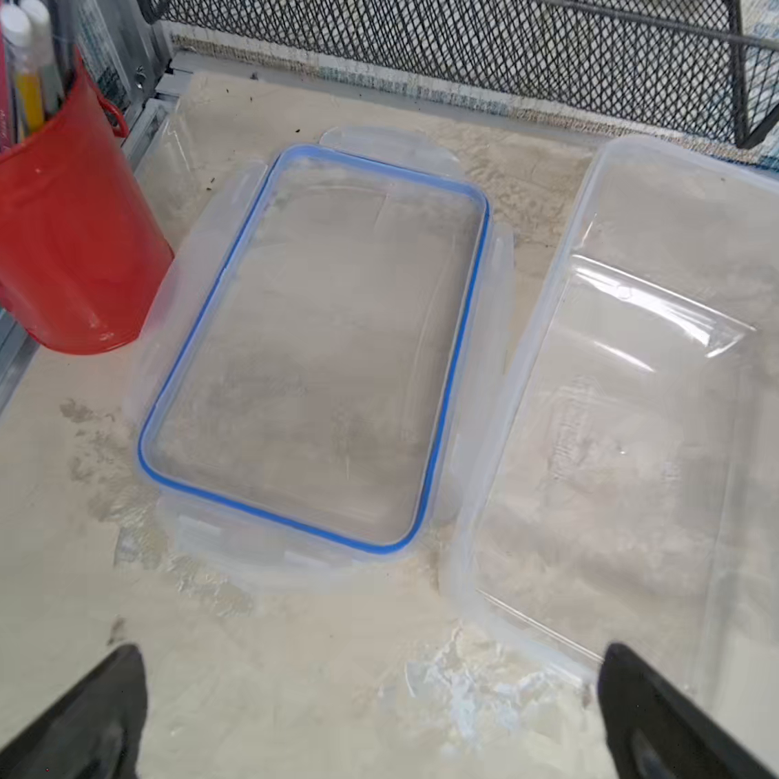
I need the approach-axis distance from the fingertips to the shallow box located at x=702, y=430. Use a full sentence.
Measured along the approach axis, the fingertips are short of the shallow box located at x=702, y=430 by 16.0 centimeters.
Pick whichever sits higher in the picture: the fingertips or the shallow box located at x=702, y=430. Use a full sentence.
The shallow box located at x=702, y=430 is higher in the picture.
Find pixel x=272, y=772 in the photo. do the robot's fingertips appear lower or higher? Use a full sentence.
In the photo, the robot's fingertips appear higher than pixel x=272, y=772.
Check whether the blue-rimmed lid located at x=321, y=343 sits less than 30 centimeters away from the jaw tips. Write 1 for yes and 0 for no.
1
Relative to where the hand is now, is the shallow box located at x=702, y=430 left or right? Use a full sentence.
To line up with the shallow box located at x=702, y=430, the gripper must shift right.
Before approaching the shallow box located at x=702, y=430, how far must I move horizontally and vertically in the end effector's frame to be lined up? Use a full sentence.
The gripper should go 18.2 centimeters to the right and 4.1 centimeters down.
